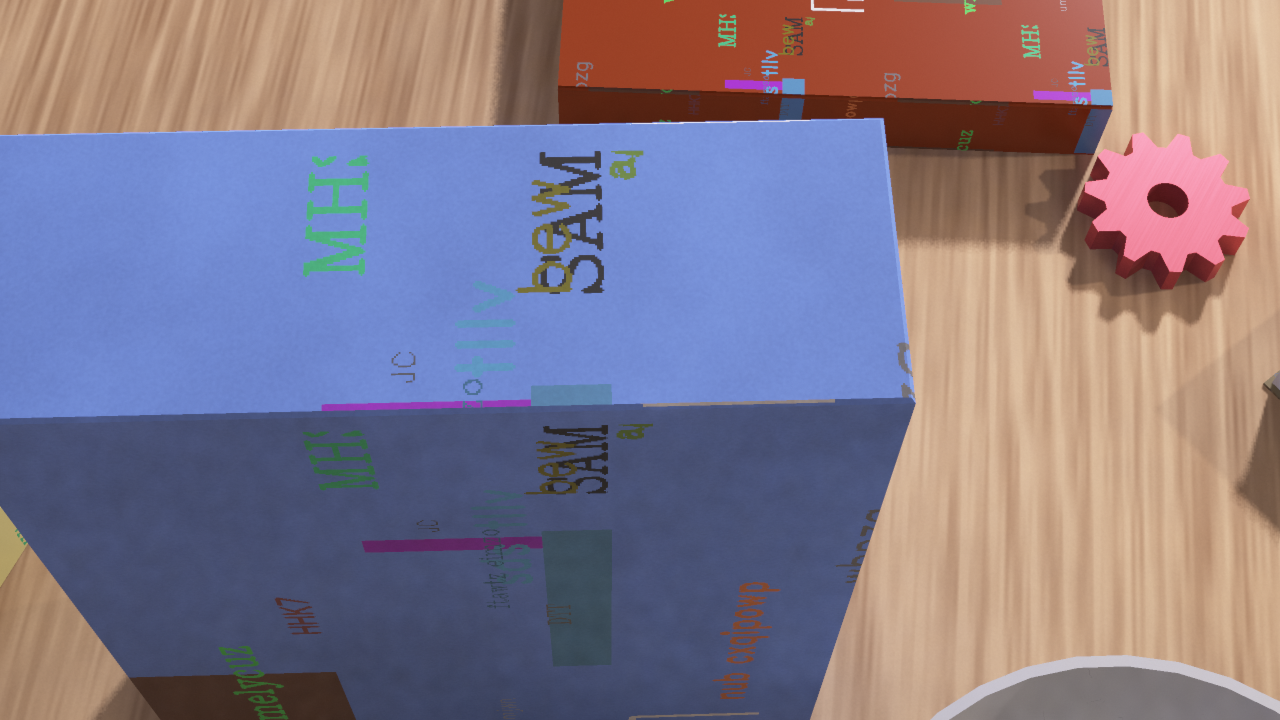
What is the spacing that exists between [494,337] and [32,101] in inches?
13.65

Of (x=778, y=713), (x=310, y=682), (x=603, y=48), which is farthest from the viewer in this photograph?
(x=603, y=48)

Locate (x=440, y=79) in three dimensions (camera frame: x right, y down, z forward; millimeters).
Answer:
(-66, -93, 614)

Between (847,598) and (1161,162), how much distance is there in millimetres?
252

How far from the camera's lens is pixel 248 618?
1.311 ft

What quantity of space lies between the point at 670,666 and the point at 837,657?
98 millimetres

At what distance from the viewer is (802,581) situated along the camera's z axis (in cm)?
39.1

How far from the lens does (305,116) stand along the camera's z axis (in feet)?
1.99

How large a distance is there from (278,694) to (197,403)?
155 millimetres

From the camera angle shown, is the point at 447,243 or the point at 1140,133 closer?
the point at 447,243

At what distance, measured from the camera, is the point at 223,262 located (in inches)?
12.81

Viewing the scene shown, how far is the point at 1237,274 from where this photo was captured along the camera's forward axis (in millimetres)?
583

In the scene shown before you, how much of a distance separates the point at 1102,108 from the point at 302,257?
0.33 metres

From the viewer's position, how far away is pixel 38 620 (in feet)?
1.72

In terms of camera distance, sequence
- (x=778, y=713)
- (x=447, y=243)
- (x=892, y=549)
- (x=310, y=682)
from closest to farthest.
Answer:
(x=447, y=243) → (x=310, y=682) → (x=778, y=713) → (x=892, y=549)

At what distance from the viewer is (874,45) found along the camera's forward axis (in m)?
0.59

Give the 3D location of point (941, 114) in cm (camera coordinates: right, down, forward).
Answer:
(9.6, -7.8, 58.6)

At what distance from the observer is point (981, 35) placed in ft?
1.94

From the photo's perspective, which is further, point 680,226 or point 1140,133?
point 1140,133

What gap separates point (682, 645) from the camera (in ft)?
1.40

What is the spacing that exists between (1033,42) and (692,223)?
0.972 ft

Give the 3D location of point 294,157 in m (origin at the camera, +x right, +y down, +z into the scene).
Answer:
(-0.063, -0.037, 0.336)

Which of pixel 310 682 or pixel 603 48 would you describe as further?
pixel 603 48
